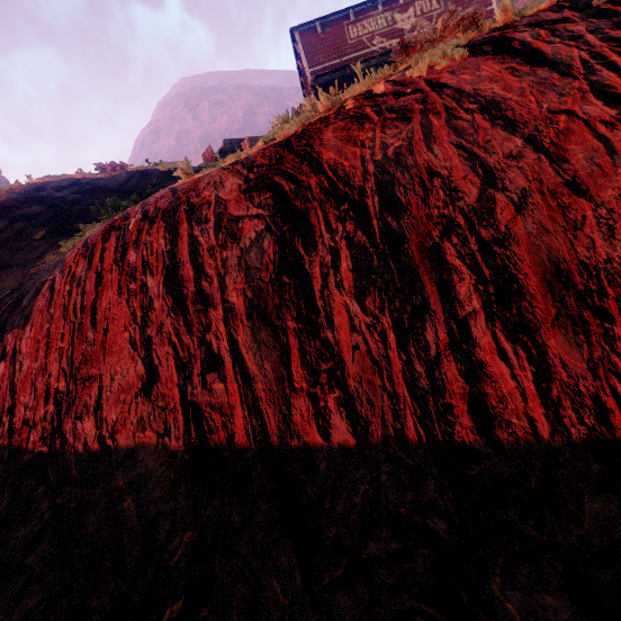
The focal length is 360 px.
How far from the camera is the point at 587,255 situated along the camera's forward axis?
273cm

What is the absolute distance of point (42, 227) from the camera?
33.0 feet

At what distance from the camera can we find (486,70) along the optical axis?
3.73 metres

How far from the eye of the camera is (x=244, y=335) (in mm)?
3552

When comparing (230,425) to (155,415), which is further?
(155,415)

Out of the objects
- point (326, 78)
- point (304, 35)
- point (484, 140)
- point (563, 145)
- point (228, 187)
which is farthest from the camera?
point (304, 35)

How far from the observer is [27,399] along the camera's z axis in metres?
4.98

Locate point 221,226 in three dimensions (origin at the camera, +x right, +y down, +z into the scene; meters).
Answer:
(-0.96, -0.91, 3.92)

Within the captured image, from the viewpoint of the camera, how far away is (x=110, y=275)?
4.72 metres

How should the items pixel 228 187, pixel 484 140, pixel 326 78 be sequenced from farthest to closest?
pixel 326 78 > pixel 228 187 > pixel 484 140

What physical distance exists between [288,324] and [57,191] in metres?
11.9

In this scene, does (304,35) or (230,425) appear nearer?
(230,425)

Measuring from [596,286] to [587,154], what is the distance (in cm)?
111

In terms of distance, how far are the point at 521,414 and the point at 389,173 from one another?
237 centimetres

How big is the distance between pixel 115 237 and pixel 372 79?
4465 millimetres

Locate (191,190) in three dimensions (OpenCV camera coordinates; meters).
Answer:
(-1.45, -1.47, 4.46)

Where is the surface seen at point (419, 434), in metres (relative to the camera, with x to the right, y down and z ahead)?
(0.90, 1.02, 2.94)

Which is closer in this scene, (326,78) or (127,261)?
(127,261)

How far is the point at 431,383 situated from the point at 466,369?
30cm

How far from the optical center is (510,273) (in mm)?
2797

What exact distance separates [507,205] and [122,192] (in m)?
12.8

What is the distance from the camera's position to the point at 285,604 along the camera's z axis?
2671 millimetres

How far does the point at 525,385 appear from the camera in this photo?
2.69 m
